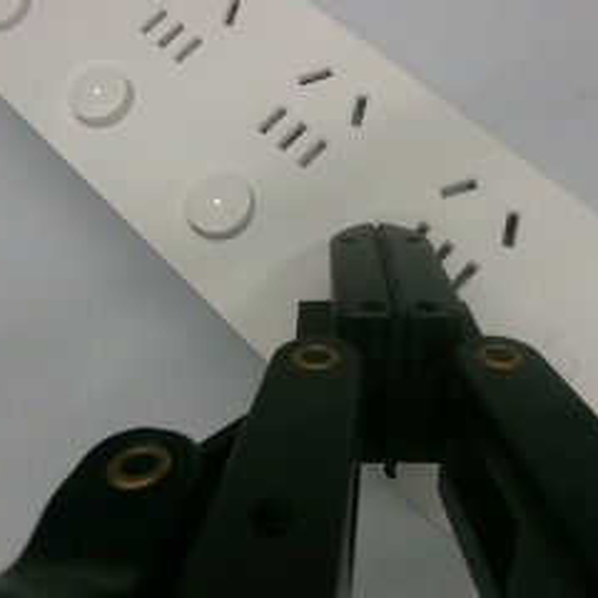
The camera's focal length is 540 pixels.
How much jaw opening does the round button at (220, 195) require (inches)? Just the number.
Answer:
0.6
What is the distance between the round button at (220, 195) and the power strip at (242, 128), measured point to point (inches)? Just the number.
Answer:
0.7
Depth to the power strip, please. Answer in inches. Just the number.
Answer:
5.0
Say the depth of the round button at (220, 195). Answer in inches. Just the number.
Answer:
4.7
